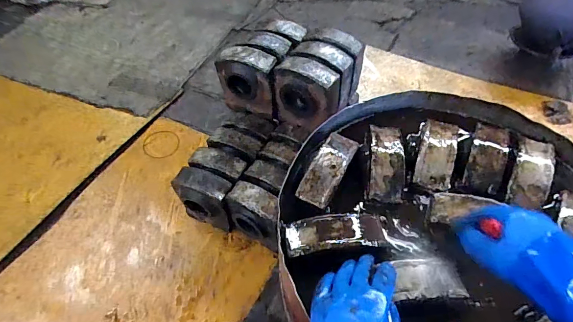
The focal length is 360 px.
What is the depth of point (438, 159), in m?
0.652
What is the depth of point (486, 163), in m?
0.637
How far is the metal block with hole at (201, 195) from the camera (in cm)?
98.5
